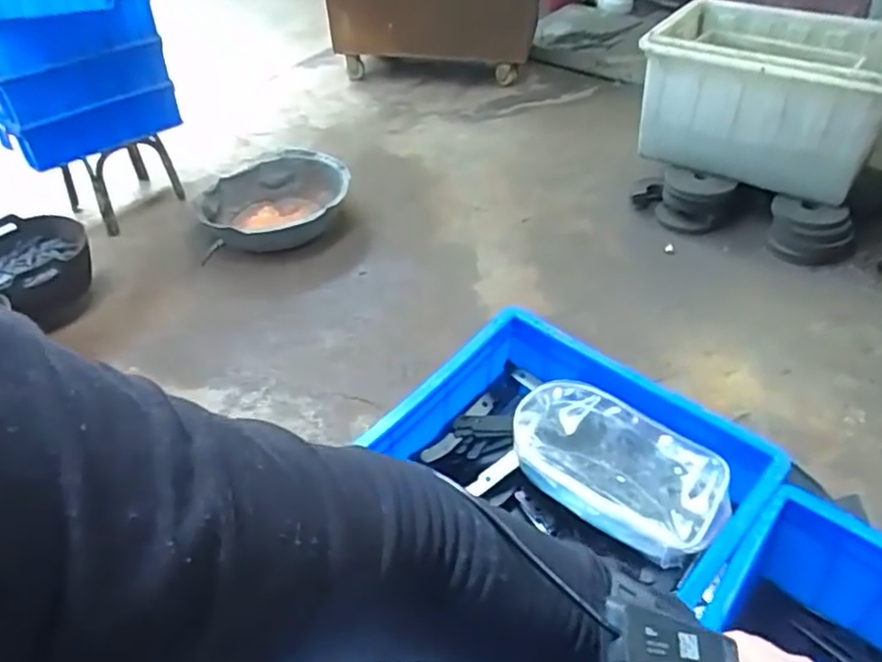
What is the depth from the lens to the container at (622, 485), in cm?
60.9
